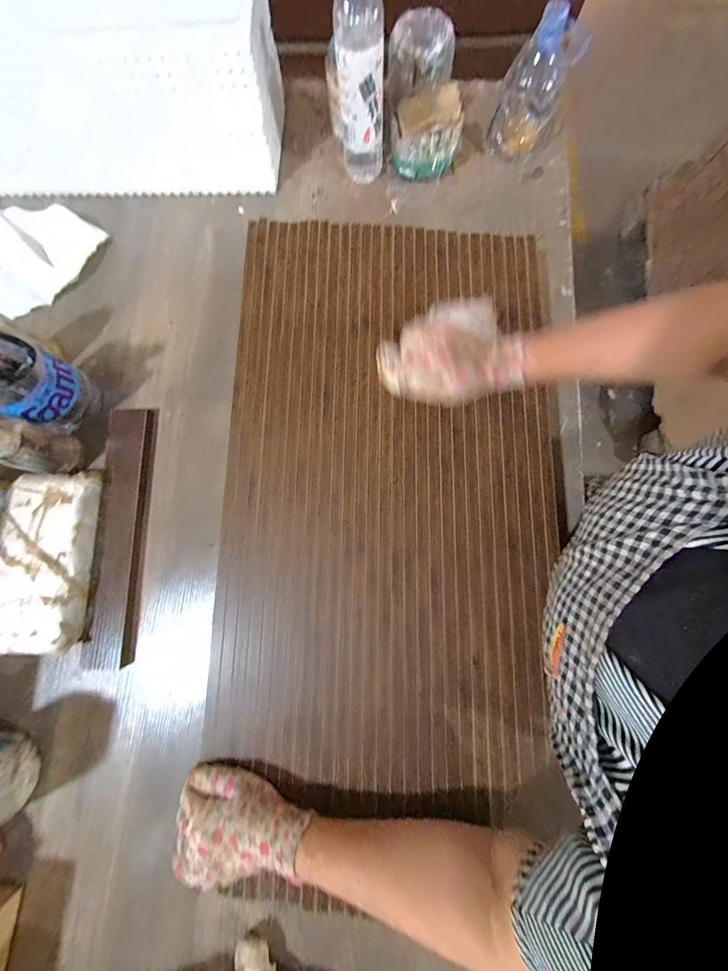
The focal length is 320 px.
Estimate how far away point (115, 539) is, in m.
0.466
